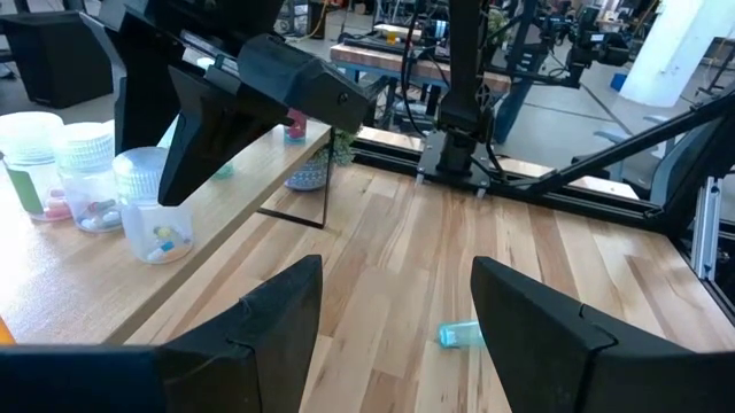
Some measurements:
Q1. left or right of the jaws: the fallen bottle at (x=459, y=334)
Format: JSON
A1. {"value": "right"}

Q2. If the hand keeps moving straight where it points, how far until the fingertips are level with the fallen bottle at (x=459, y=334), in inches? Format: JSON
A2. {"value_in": 8.2}

